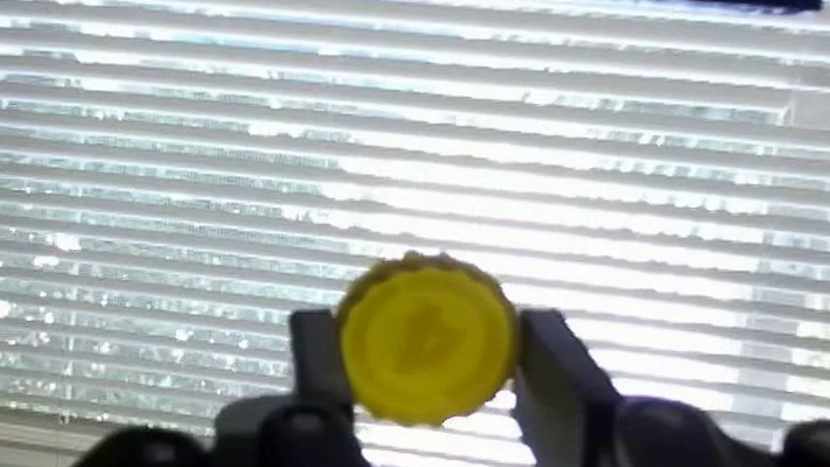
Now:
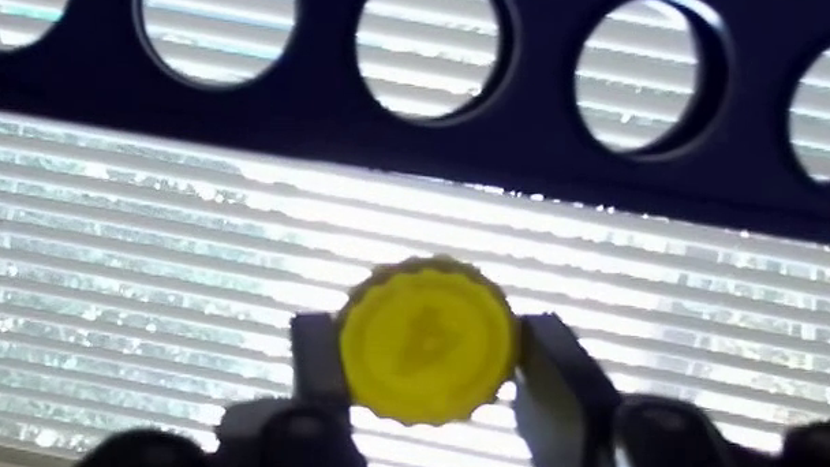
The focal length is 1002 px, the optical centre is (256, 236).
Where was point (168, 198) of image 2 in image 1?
[225, 166]
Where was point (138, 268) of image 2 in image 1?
[201, 235]
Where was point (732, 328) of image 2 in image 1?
[787, 253]
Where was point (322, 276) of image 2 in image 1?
[376, 230]
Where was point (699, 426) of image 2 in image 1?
on the gripper
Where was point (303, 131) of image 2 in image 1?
out of view
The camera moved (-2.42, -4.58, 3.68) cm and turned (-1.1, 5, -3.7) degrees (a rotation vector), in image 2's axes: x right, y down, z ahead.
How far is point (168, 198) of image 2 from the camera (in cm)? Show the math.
Match in image 1: (225, 166)
Lens distortion: small
Without the rotation = (225, 166) rotated by (1.1, -5, 3.7) degrees = (142, 141)
Disparity in y = 141 - 198 = -57 px
Pixels from centre = 141 - 236 = -95 px
Depth = (focal length * move down - pixels from centre * move ahead) / disparity = (1002 * (-4.58) - (-95) * 3.68) / (-57) = (-4589.16 - (-349.6)) / (-57) = -4239.56 / (-57) = 74.4 cm
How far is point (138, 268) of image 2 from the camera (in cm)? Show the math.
Match in image 1: (201, 235)
Lens distortion: small
Without the rotation = (201, 235) rotated by (1.1, -5, 3.7) degrees = (113, 209)
Disparity in y = 209 - 268 = -59 px
Pixels from centre = 209 - 236 = -27 px
Depth = (focal length * move down - pixels from centre * move ahead) / disparity = (1002 * (-4.58) - (-27) * 3.68) / (-59) = (-4589.16 - (-99.36)) / (-59) = -4489.8 / (-59) = 76.1 cm
